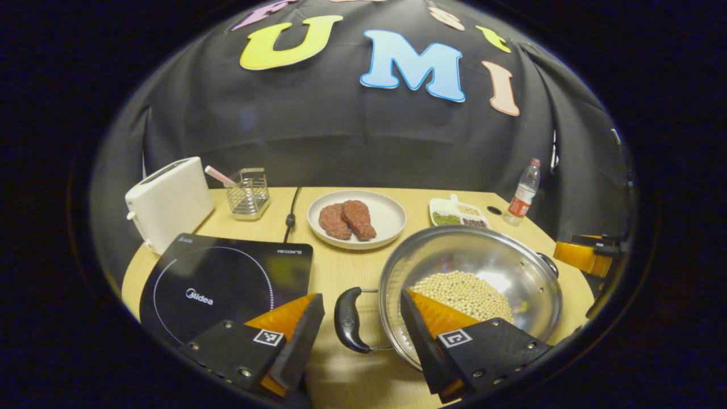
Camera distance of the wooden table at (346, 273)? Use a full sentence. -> The wooden table at (346, 273) is at a depth of 0.277m.
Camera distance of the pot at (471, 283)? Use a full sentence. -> The pot at (471, 283) is at a depth of 0.235m.
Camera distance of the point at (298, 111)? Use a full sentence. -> The point at (298, 111) is at a depth of 0.444m.
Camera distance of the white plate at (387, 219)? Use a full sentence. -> The white plate at (387, 219) is at a depth of 0.408m.
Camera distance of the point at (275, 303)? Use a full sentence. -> The point at (275, 303) is at a depth of 0.157m.
